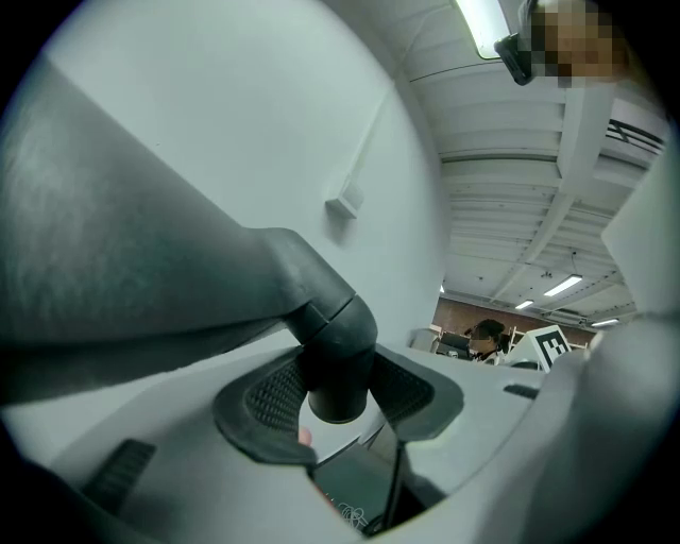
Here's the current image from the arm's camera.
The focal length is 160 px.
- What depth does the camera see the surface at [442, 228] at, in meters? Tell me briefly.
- From the viewpoint of this photo, the surface at [442, 228] is 1.444 meters away.
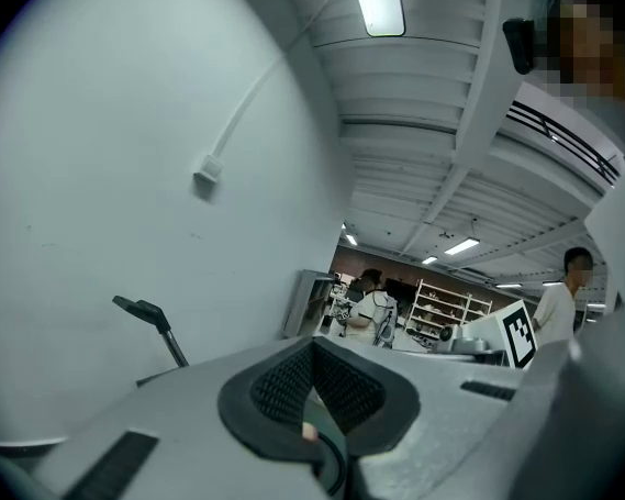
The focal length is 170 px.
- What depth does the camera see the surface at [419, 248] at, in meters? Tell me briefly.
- From the viewpoint of this photo, the surface at [419, 248] is 4.501 meters away.
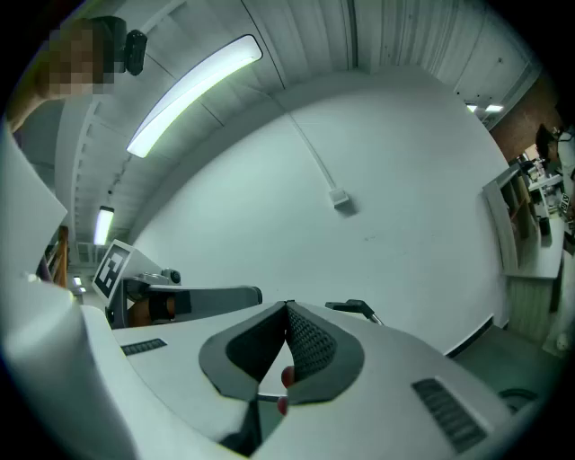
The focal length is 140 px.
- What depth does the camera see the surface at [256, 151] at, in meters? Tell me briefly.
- From the viewpoint of this photo, the surface at [256, 151] is 0.964 meters away.
